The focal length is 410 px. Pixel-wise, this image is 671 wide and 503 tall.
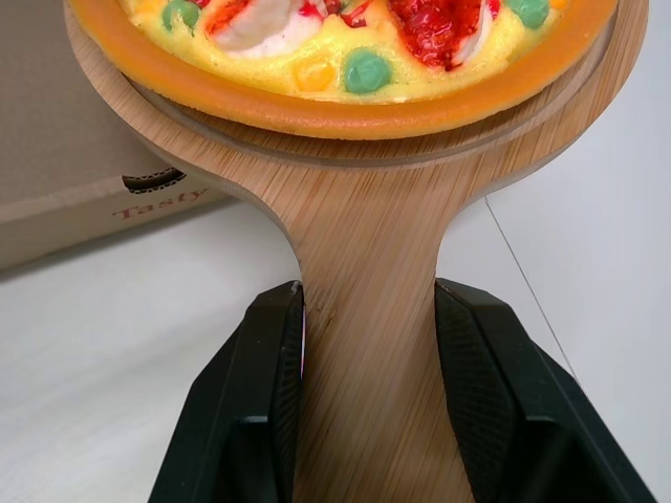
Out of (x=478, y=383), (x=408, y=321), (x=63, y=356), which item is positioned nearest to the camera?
(x=478, y=383)

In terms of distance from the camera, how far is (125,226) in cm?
16.4

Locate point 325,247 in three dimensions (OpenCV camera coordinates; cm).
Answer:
(-0.2, -0.2, 9.7)

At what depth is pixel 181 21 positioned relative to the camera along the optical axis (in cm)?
10.4

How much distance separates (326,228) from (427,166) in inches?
1.23

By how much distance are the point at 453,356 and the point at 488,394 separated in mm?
16

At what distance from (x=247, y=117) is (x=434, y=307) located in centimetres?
6.1

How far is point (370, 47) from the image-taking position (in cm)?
9.9

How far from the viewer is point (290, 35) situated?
10.1cm

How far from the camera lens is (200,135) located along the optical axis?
0.11 m

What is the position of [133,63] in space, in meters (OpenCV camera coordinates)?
(-0.049, -0.047, 0.098)

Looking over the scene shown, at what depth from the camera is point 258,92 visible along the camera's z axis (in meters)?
0.10

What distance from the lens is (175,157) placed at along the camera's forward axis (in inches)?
4.29

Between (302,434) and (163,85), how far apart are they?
0.280 ft

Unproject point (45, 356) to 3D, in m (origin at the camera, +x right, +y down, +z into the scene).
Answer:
(-0.102, 0.035, 0.143)

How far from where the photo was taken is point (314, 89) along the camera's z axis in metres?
0.10

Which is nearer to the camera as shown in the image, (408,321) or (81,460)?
(408,321)

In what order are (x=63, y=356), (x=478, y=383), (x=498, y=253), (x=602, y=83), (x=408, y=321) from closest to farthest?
(x=478, y=383)
(x=408, y=321)
(x=602, y=83)
(x=63, y=356)
(x=498, y=253)

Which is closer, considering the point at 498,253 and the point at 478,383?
the point at 478,383

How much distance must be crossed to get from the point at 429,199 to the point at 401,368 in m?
0.04

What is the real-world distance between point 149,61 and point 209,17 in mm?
20

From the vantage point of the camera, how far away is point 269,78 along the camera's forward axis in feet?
0.33

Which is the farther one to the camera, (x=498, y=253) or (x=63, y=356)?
(x=498, y=253)
